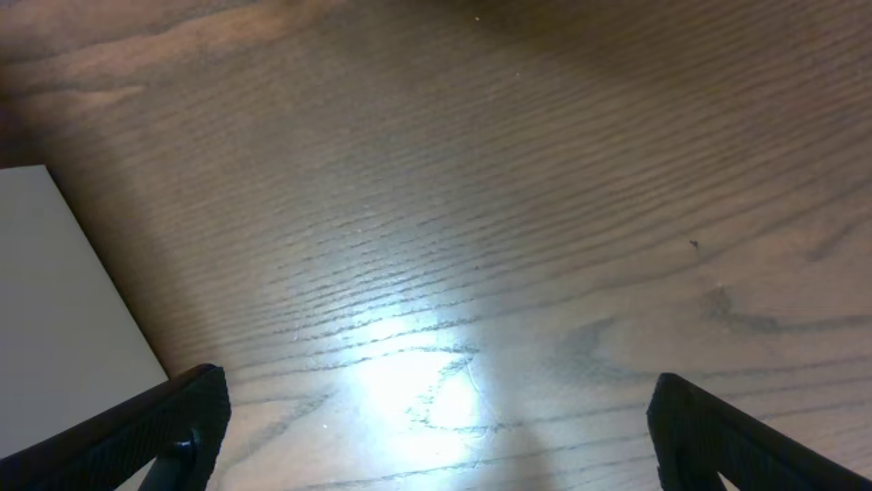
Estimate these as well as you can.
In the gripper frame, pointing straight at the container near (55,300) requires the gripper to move down.
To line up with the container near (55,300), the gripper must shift left.
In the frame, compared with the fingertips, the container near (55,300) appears higher.
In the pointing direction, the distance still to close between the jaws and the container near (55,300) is 10 cm.
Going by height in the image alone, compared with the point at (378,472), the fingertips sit higher.
